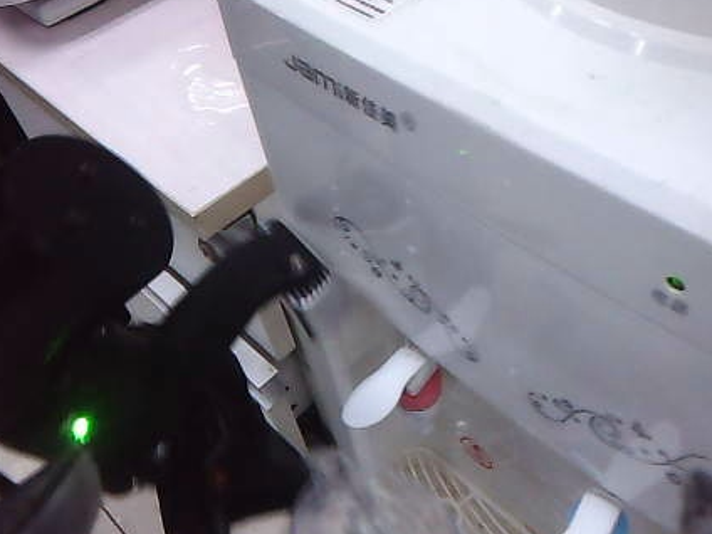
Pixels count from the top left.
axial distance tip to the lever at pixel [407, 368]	7 in
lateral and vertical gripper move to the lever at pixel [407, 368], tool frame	left by 1 in, down by 7 in
